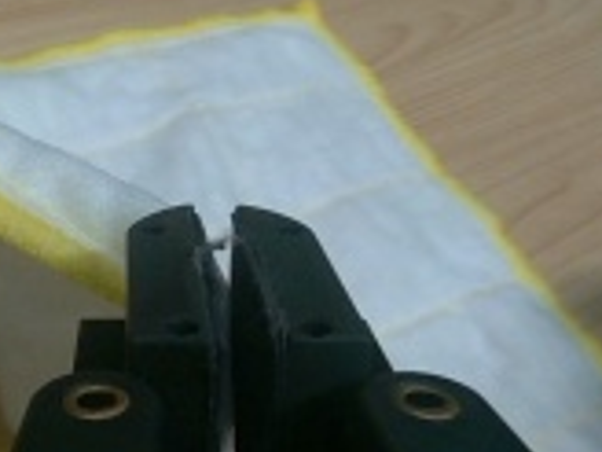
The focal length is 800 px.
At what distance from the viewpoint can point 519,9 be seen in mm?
419

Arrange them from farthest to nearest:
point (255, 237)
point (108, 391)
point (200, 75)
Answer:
point (200, 75) → point (255, 237) → point (108, 391)

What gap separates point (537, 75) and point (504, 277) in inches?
5.51

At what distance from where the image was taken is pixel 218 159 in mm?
246

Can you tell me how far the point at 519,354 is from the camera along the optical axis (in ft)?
0.84

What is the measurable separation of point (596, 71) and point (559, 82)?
0.03 metres

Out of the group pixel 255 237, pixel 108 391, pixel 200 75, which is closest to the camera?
pixel 108 391

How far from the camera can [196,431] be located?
77 millimetres

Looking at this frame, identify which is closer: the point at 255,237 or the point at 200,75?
the point at 255,237

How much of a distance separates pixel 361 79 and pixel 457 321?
10.9cm

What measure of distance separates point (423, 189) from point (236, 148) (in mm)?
72

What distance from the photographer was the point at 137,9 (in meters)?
0.29

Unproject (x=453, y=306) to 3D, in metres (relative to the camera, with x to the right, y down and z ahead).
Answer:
(0.045, 0.025, 0.257)

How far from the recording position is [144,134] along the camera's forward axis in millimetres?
241

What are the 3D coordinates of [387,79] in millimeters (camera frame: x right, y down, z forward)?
(32, -57, 327)

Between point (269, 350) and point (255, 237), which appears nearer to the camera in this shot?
point (269, 350)

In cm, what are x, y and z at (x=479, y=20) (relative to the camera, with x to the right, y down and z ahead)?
(7.9, -9.4, 39.3)

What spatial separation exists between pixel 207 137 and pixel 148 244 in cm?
15.6

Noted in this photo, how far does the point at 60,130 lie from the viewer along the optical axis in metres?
0.23

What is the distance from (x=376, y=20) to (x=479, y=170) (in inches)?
3.38

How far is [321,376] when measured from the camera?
3.09 inches

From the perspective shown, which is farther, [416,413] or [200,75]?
[200,75]

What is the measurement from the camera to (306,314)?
0.273ft
